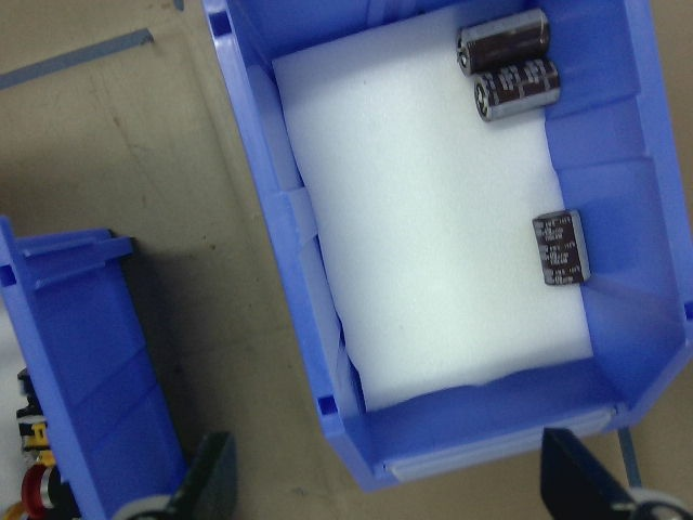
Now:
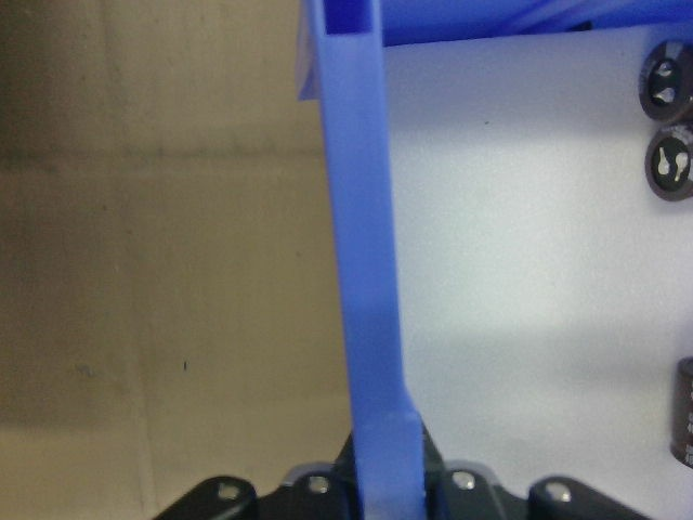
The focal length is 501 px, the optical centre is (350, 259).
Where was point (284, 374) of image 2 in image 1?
hidden
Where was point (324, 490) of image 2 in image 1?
on the gripper
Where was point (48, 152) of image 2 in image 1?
[244, 338]
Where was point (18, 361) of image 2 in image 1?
[252, 492]
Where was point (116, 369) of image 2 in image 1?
[322, 483]
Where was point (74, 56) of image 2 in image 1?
[248, 269]
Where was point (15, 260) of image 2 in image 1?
[236, 419]
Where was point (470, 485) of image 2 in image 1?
on the gripper
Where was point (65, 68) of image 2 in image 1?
[244, 279]
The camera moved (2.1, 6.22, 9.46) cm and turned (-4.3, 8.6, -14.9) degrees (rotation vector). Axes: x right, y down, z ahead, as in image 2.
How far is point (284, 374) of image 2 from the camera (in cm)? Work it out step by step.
Same point in image 1: hidden, so can't triangulate
Depth ~ 32.7 cm
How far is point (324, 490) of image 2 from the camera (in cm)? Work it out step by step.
Same point in image 1: it moves with the camera, so can't triangulate
Depth ~ 11.1 cm
